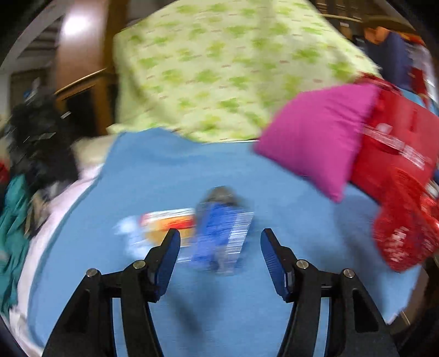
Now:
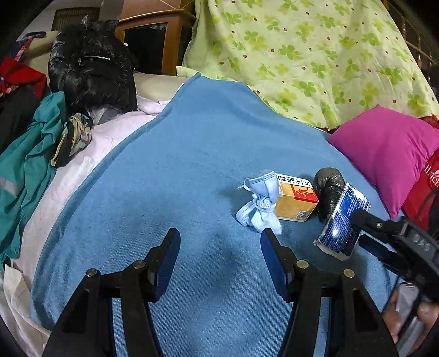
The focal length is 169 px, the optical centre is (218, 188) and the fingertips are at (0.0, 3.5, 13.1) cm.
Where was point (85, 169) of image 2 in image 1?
[48, 236]
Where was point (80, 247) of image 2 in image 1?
[56, 290]
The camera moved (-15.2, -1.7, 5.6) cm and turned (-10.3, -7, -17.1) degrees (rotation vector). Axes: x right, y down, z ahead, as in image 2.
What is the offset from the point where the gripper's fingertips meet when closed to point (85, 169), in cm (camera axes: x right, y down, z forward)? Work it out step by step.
In image 1: (48, 236)
Lens distortion: too large to triangulate
Depth ≈ 23.2 cm
Right of the camera ≈ -24.0 cm
Down from the camera ≈ -3.4 cm
From the fingertips = (right, down, depth) − fingertips = (-24.0, -3.4, 23.2) − (0.0, 3.5, 13.1) = (-24.0, -6.9, 10.1) cm
Is that point where the fingertips would close? no
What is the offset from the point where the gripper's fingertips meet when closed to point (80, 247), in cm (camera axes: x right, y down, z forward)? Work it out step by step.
In image 1: (56, 290)
Lens distortion: too large to triangulate
Depth ≈ 14.3 cm
Right of the camera ≈ -16.7 cm
Down from the camera ≈ 7.1 cm
From the fingertips = (right, down, depth) − fingertips = (-16.7, 7.1, 14.3) − (0.0, 3.5, 13.1) = (-16.7, 3.6, 1.2) cm
Is that point where the fingertips would close? no
